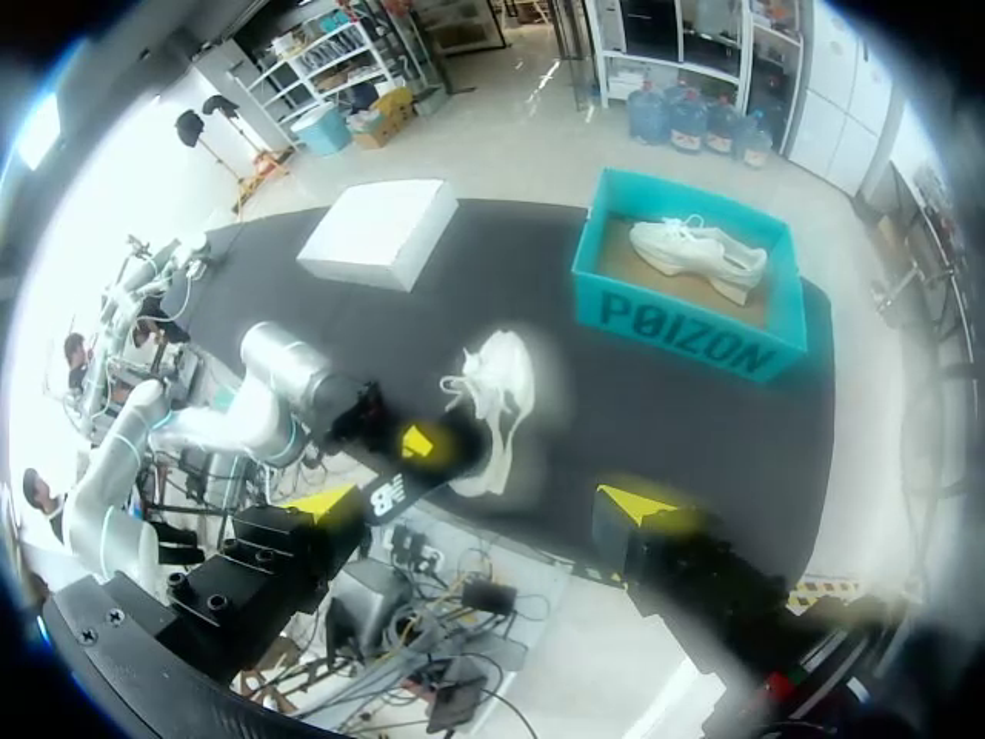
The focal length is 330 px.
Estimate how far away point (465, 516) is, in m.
0.531
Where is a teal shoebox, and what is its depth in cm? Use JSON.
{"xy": [754, 339], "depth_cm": 35.5}
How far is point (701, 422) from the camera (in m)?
0.463
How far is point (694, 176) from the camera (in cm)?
145.9
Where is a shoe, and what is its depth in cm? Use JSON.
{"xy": [494, 381], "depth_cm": 52.2}
